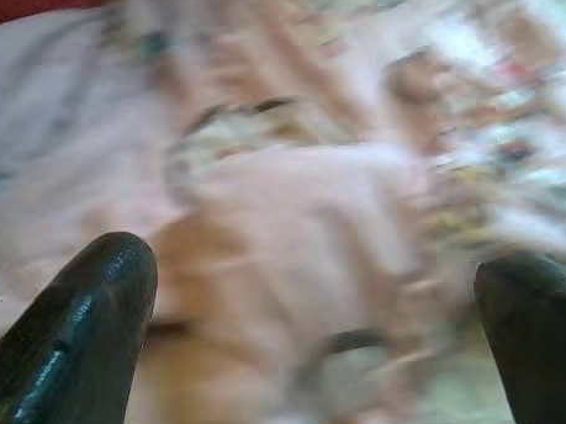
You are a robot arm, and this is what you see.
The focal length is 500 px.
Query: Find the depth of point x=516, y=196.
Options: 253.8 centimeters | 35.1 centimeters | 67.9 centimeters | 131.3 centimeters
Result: 35.1 centimeters
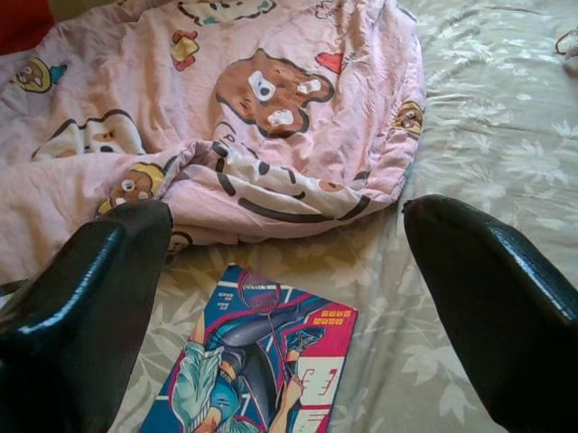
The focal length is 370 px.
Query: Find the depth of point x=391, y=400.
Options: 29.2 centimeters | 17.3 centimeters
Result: 29.2 centimeters
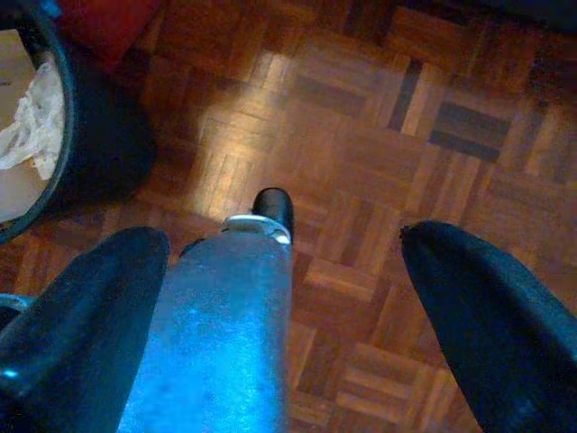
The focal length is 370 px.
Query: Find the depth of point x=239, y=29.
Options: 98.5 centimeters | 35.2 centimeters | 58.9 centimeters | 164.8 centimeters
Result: 58.9 centimeters
